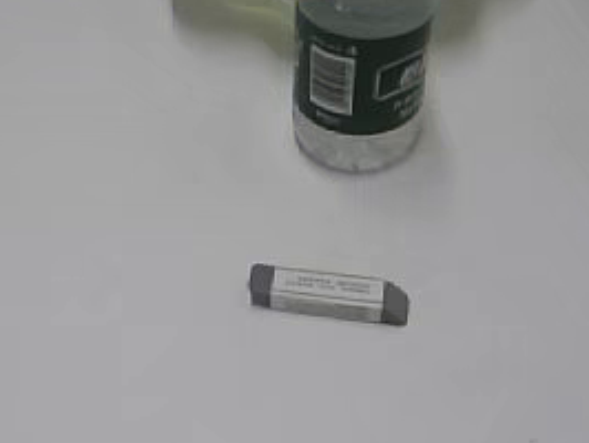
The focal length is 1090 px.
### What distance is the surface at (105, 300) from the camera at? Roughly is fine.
Depth: 0.44m.

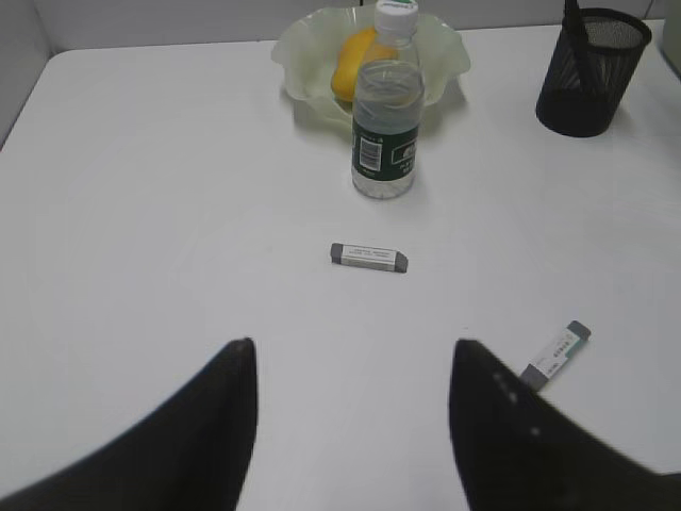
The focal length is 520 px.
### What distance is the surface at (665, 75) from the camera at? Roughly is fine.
Depth: 0.63m.

